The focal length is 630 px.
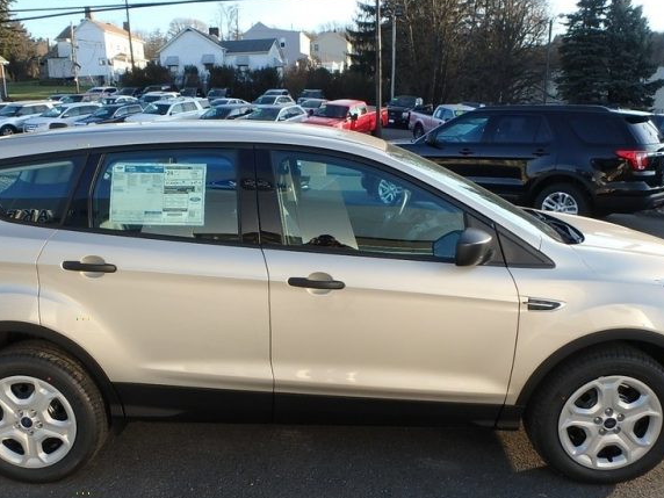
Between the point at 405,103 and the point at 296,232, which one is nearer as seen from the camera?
the point at 296,232

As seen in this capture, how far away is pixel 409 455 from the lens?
3421 millimetres

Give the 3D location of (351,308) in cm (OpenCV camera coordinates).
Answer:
(9, 27, 291)

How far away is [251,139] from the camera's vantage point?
3109 millimetres

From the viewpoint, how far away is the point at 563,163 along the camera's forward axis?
8923mm

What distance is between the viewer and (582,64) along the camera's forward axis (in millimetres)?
42399

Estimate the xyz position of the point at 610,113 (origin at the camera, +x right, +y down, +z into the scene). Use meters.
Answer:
(3.82, -1.87, 8.82)

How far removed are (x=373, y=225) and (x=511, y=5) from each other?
48.8m

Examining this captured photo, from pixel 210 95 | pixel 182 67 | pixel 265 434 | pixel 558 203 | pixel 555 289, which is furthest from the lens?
pixel 182 67

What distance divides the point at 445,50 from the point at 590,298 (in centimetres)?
5023

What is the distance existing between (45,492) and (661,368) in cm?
304

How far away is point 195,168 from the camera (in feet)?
10.2

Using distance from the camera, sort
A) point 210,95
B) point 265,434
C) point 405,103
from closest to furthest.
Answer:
point 265,434 → point 405,103 → point 210,95

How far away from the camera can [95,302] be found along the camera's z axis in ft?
9.65

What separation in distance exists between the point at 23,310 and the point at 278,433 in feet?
5.12

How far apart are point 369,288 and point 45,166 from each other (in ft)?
5.68

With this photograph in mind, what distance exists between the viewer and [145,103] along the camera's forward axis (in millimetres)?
33480

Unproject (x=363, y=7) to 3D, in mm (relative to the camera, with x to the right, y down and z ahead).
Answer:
(2858, -21829, 57323)

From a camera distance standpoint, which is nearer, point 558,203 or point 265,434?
point 265,434

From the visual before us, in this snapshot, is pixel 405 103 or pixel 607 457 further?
pixel 405 103

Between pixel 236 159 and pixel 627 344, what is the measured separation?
2.08 metres

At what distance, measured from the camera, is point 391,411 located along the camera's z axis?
3.05 m

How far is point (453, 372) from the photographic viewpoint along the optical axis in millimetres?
3004
